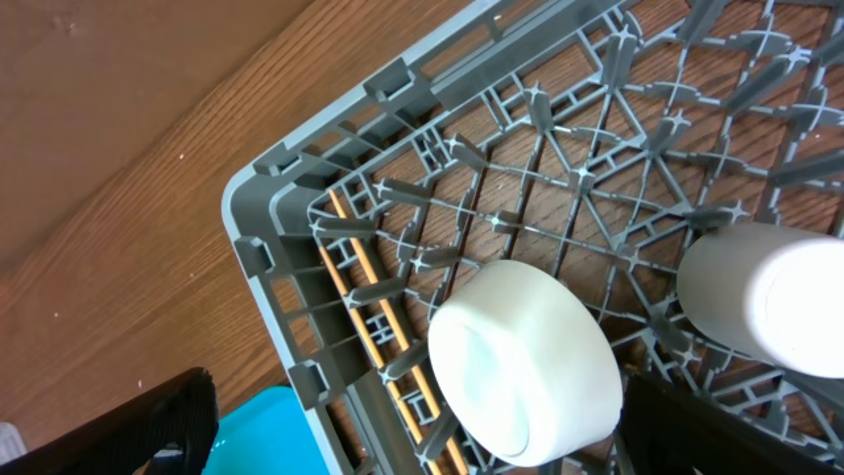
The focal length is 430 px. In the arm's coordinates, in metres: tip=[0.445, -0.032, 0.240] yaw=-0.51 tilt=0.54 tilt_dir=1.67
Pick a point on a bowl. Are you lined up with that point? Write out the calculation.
Bowl: pixel (529, 356)
Where the gripper would land: (502, 306)
Gap right in the image ≈ 0.014 m
Gap up in the image ≈ -0.022 m
Image right, in the arm's axes = (cos(yaw), sin(yaw)) = (cos(-0.51), sin(-0.51)) = (0.873, -0.488)
Image up, in the arm's axes = (-sin(yaw), cos(yaw)) = (0.488, 0.873)
Move = gap right · image right + gap up · image up = 0.014 · (0.873, -0.488) + (-0.022) · (0.488, 0.873) = (0.001, -0.026) m
Target = tip + move = (0.445, -0.032) + (0.001, -0.026) = (0.446, -0.058) m
Distance to move = √(0.001² + (-0.026)²) = 0.026 m
Lined up (within 0.02 m)? 0.026 ≥ 0.02, so no
